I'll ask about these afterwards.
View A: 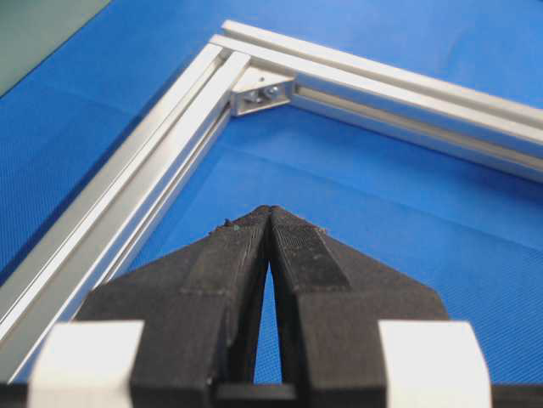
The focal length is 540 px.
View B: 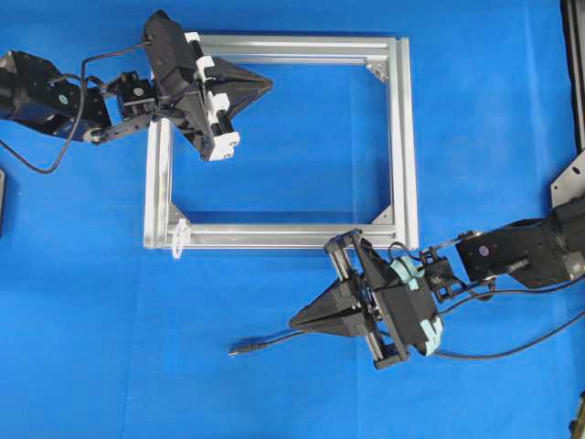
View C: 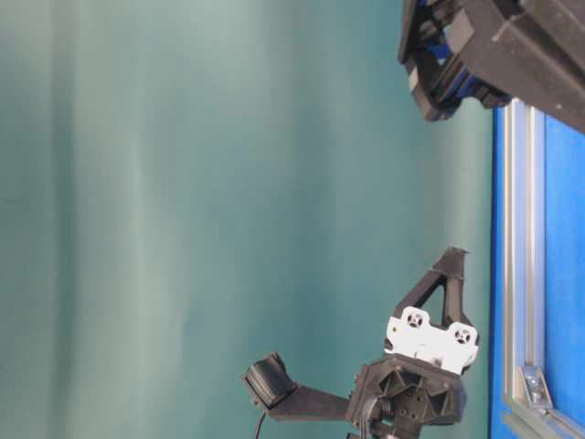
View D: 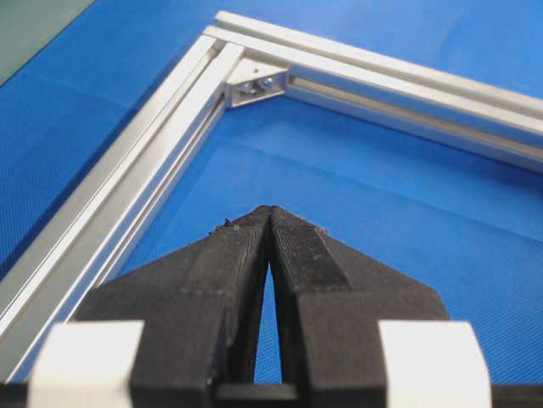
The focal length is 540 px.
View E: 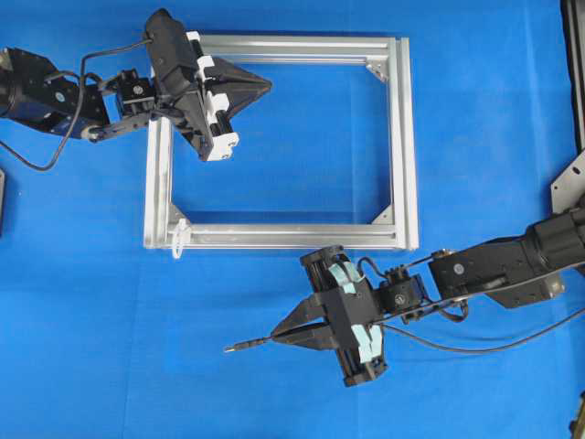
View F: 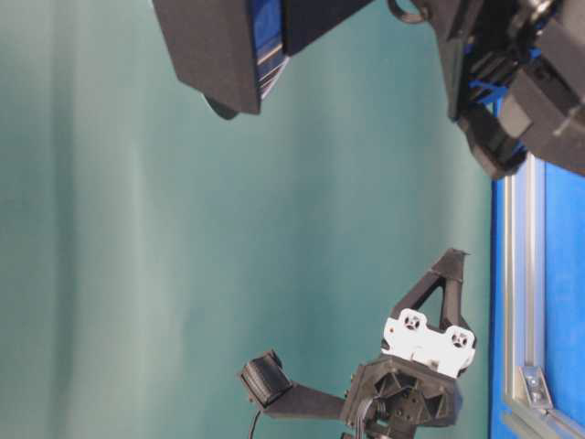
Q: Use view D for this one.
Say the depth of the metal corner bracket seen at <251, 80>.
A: It's about 31.2 cm away.
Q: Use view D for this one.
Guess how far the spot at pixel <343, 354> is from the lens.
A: I'd say 6.6 cm.
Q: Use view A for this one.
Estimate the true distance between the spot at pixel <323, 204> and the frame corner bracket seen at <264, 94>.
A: My estimate is 8.0 cm.
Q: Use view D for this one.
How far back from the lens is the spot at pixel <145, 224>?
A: I'd estimate 26.5 cm.
